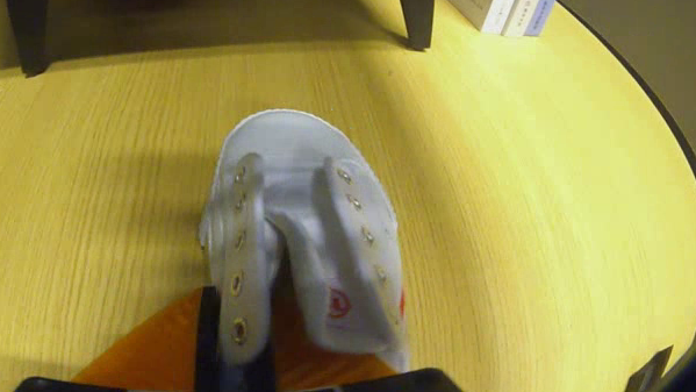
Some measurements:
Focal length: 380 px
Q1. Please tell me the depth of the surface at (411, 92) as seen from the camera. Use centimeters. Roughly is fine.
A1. 27 centimeters.

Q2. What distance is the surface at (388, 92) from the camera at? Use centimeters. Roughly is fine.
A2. 26 centimeters.

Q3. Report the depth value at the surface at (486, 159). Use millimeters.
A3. 248 millimeters.

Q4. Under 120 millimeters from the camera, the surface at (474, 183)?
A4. No.

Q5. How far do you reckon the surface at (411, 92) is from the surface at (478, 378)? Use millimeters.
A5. 218 millimeters.

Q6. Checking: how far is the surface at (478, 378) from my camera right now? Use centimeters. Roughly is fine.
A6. 18 centimeters.

